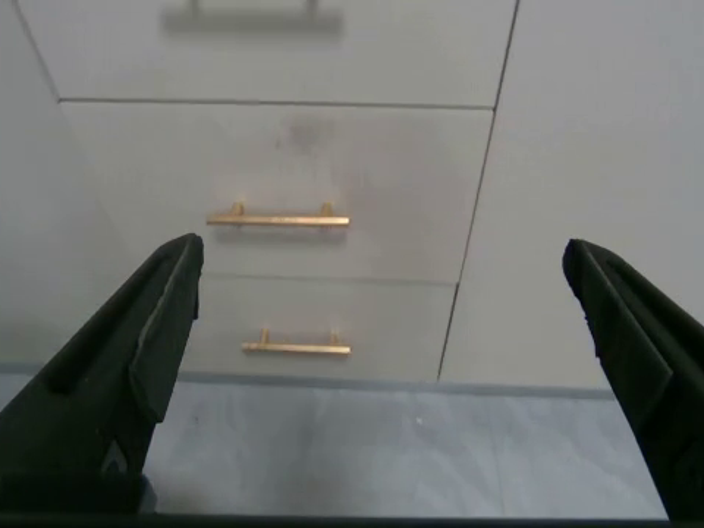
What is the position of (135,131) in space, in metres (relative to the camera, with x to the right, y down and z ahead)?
(-0.214, -0.132, 0.472)

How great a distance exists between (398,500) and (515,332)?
0.305 metres

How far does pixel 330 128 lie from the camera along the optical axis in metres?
0.470

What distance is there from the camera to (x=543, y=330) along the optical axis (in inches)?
27.25

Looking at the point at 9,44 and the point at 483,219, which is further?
the point at 483,219

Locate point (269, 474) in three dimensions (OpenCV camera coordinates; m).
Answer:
(-0.128, 0.324, 0.738)

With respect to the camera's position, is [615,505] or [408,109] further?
[615,505]

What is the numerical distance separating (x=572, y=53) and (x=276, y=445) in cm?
66.8

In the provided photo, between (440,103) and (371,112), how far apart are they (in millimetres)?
65

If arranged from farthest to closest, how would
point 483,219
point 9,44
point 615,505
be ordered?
point 615,505 → point 483,219 → point 9,44

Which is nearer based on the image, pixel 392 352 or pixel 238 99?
pixel 238 99

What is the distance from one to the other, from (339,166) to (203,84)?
152mm

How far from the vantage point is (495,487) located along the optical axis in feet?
2.374

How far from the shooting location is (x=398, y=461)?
0.749 m

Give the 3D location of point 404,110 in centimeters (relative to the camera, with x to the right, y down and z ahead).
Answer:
(4.9, -14.6, 45.4)

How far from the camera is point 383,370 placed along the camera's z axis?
2.562 feet

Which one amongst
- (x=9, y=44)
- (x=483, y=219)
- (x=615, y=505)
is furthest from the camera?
(x=615, y=505)

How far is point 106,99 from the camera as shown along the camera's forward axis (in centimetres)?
44.8

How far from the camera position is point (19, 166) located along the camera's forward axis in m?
0.509

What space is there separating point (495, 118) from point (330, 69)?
0.163 meters

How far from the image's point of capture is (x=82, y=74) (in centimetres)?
43.0

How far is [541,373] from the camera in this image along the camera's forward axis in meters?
0.772

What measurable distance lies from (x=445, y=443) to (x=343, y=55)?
60.5cm
